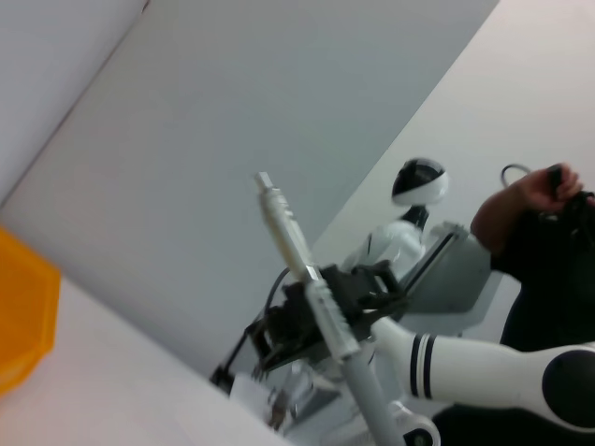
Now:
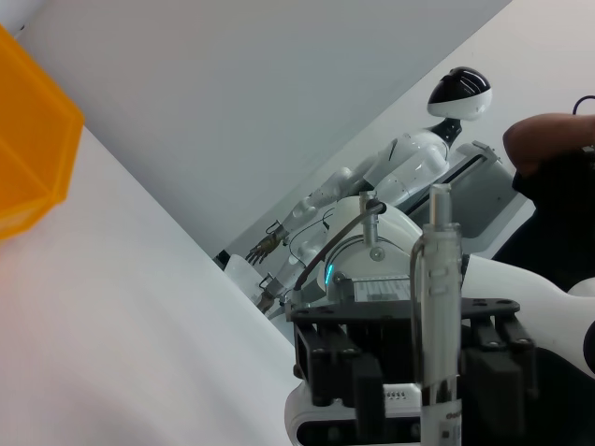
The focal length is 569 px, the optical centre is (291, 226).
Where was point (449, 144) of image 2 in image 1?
[421, 229]
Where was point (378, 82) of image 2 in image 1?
[326, 189]
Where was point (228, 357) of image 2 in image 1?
out of view
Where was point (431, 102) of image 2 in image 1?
[394, 194]
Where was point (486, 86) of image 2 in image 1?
[440, 172]
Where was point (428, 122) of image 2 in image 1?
[395, 212]
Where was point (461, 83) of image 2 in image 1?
[417, 174]
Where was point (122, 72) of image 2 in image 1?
[96, 224]
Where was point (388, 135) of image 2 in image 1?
[364, 230]
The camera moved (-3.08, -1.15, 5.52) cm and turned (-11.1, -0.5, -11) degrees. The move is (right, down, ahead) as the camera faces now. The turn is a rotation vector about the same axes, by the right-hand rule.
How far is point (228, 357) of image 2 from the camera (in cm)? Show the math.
Match in image 1: out of view, so can't triangulate
Estimated depth ≈ 63.6 cm
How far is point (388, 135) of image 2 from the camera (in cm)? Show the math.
Match in image 1: (364, 230)
Lens distortion: small
Without the rotation = (364, 230) rotated by (11.1, 0.5, 11) degrees = (379, 134)
Shift in x = 379 − 388 = -9 px, too small to triangulate
Estimated depth ≈ 262.7 cm
